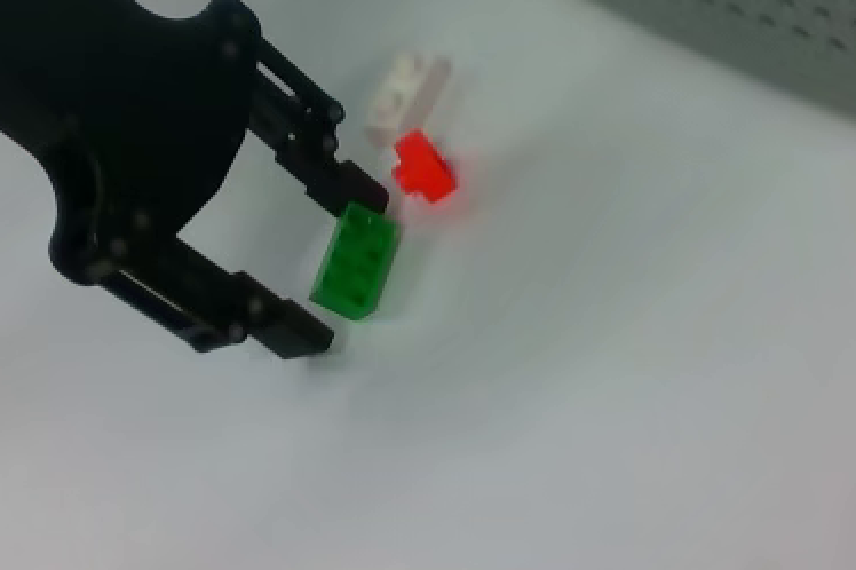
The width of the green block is 1.9 cm.
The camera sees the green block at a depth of 39.7 cm.
